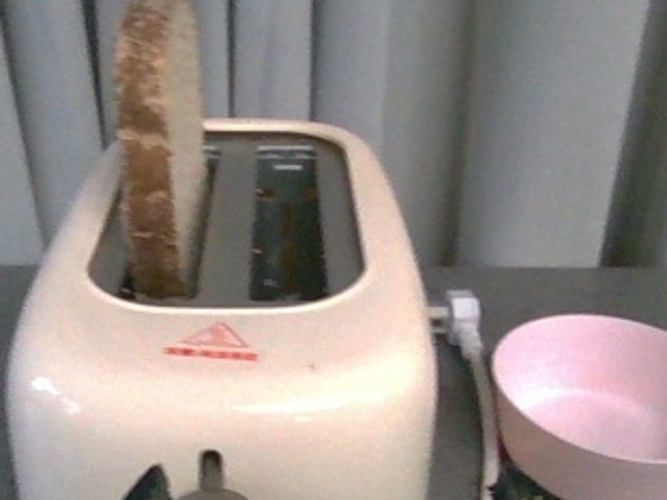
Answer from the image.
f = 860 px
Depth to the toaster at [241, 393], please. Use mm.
Roughly 216 millimeters.
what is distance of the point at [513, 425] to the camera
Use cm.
Roughly 41.0 centimeters from the viewpoint.
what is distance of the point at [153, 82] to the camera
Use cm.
26.8 centimeters or so.
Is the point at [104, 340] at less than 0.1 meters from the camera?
No
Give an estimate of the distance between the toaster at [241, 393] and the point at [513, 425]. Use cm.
roughly 22.7 centimeters
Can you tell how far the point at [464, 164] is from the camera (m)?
Looks like 0.617 meters.
